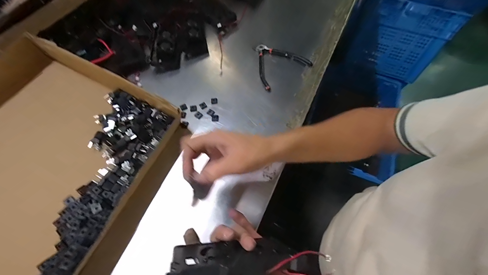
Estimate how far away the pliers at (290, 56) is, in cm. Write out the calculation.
Edge pixels: (258, 65), (312, 65)
Physical size parallel to the image plane ~ 12.8 cm
Size in the image = 312 - 258 = 54 px
Focal length ~ 210 px
Depth = focal length * physical size / size in the image = 210 * 12.8 / 54 = 49.8 cm
